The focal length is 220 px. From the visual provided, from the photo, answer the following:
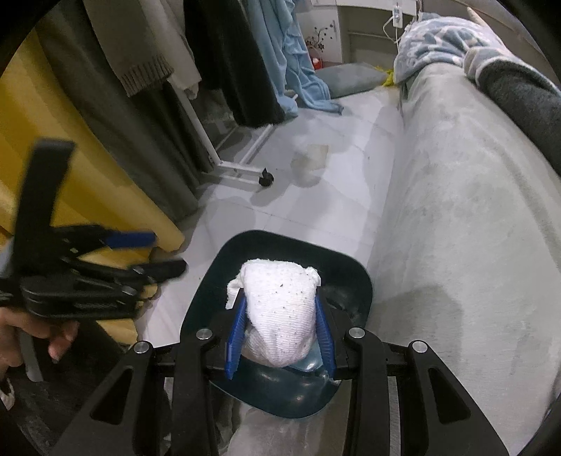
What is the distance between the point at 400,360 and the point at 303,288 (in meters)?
0.060

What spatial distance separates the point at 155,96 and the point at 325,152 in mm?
621

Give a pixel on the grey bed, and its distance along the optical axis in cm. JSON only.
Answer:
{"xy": [455, 210], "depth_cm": 12.9}

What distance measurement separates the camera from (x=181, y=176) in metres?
0.626

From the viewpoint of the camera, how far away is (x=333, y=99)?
93.3cm

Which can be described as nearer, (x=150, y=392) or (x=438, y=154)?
(x=150, y=392)

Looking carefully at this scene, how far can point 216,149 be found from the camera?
0.805 m

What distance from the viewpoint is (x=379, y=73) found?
897mm

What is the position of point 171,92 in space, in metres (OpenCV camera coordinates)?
(-0.318, -0.420, 0.465)

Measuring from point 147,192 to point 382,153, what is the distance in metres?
0.810

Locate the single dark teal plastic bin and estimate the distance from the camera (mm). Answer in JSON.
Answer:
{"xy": [357, 284], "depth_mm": 269}

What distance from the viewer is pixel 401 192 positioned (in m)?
0.268

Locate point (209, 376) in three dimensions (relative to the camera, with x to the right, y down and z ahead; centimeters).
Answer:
(-2.6, 5.1, 6.3)

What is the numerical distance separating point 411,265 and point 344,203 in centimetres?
50.0

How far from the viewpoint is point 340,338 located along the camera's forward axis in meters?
0.076

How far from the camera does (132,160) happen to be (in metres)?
0.442

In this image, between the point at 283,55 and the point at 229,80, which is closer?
the point at 229,80

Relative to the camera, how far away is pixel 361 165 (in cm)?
68.9

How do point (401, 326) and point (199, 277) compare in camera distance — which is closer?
point (401, 326)
